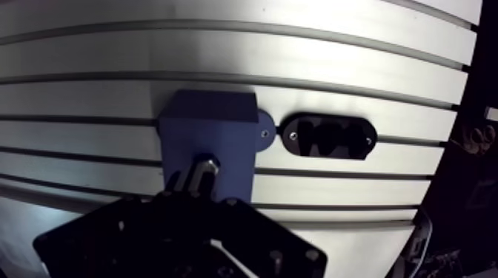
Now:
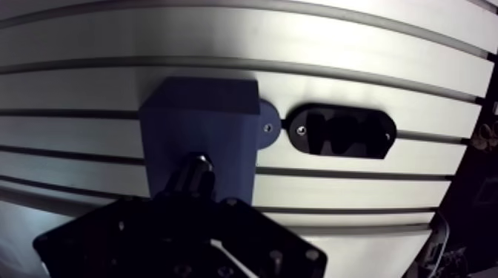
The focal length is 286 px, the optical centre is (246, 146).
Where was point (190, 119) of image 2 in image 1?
[202, 126]
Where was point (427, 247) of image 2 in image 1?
[411, 242]
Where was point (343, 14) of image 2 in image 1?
[329, 35]
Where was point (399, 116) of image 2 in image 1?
[379, 122]
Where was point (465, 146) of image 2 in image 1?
[442, 149]
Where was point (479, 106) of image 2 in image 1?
[455, 113]
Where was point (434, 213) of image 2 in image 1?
[417, 210]
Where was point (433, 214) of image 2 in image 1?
[415, 211]
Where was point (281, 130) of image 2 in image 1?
[276, 135]
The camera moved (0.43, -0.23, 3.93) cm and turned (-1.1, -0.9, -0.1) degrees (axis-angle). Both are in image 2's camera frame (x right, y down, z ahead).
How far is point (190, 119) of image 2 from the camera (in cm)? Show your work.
Same point in image 1: (202, 126)
Lens distortion: small
Corrected for the turn = (202, 126) rotated by (1.1, 0.9, 0.1) degrees = (207, 120)
Shift in x = 207 − 190 = 17 px
Pixels from centre = 207 − 246 = -39 px
Depth = (focal length × move right − pixels from centre × move ahead) / shift = (286 × 0.43 − (-39) × 3.93) / 17 = (122.98 − (-153.27)) / 17 = 276.25 / 17 = 16.2 cm
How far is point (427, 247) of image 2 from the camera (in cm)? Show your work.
Same point in image 1: (411, 242)
Lens distortion: too large to triangulate
Depth ≈ 32.0 cm
